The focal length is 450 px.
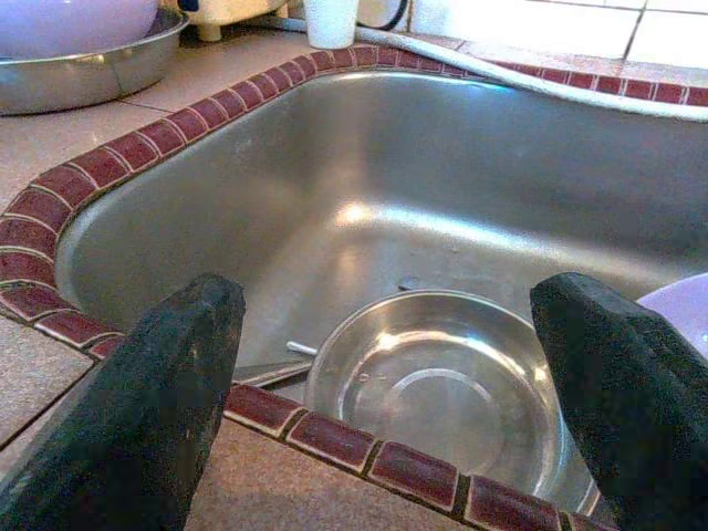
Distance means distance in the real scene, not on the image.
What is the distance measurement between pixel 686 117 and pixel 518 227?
0.140 metres

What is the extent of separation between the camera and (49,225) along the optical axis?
0.553 ft

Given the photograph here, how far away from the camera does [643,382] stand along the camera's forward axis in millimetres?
66

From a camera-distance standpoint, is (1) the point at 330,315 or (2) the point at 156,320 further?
(1) the point at 330,315

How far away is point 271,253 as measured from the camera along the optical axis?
34.5 centimetres

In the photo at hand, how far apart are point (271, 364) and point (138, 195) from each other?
0.481 feet

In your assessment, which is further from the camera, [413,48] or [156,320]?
[413,48]

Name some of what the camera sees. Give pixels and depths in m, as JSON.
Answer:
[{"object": "sink", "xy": [464, 178], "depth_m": 0.389}]

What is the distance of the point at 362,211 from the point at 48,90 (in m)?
0.247

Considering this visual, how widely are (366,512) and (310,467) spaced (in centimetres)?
1.5

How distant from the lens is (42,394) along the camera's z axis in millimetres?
106

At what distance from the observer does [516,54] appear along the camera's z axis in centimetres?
37.7

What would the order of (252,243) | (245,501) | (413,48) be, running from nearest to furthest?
(245,501), (252,243), (413,48)

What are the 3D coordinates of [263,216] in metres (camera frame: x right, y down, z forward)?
(-0.068, -0.033, 0.327)

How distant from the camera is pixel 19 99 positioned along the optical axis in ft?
0.741

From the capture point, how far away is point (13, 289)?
13.4 centimetres

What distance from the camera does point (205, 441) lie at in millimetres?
77

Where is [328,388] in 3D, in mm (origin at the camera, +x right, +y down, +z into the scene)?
(-17, 78, 270)
